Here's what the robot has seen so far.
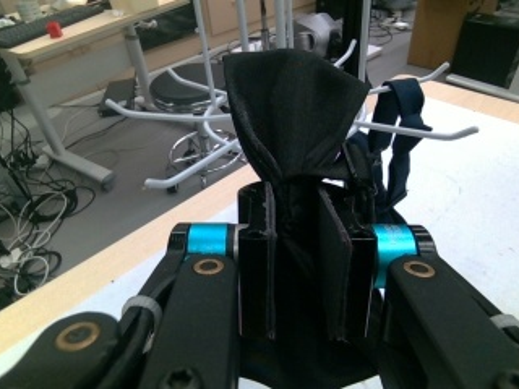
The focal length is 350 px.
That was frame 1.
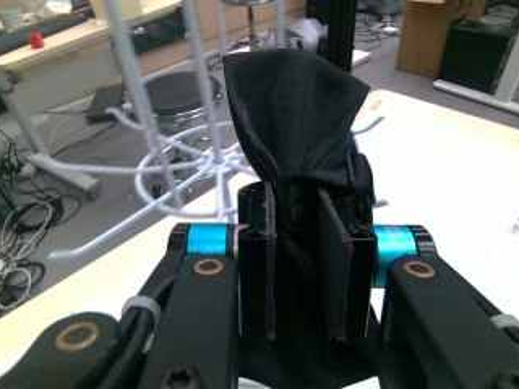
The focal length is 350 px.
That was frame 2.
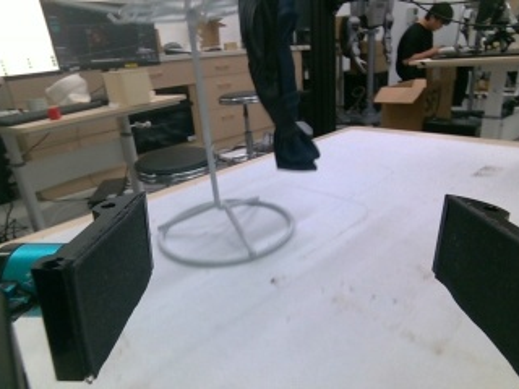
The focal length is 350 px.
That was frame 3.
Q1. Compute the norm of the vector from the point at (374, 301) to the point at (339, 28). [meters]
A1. about 3.72 m

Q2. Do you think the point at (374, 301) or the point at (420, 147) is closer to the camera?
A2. the point at (374, 301)

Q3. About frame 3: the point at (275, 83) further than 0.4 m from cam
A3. no

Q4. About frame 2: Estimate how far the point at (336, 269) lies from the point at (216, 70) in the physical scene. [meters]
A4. about 2.60 m

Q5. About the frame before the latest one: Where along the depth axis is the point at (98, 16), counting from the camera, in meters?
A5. about 1.32 m

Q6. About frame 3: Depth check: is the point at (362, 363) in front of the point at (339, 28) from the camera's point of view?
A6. yes

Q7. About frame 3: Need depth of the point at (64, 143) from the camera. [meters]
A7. about 2.30 m

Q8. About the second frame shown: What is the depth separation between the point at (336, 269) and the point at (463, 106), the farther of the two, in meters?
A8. about 1.87 m

